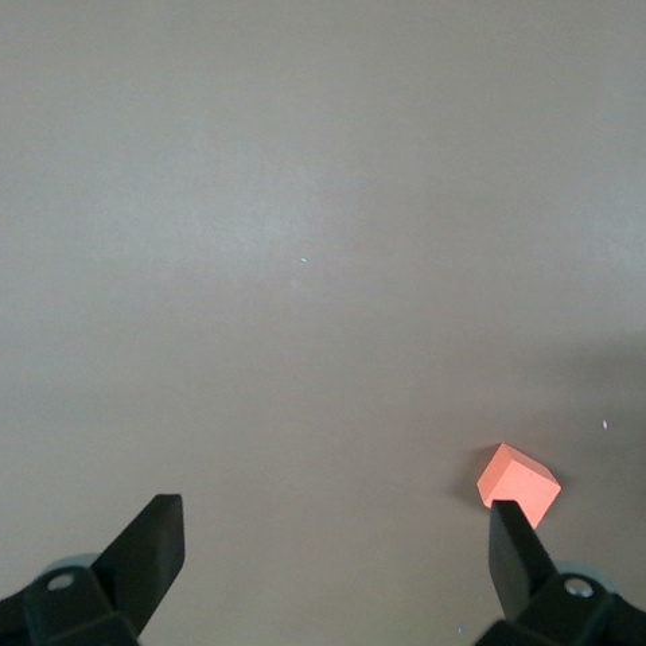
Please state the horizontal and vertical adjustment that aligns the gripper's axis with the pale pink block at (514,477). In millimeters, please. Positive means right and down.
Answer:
[+164, +131]
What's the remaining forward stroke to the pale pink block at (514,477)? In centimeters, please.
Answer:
38.4
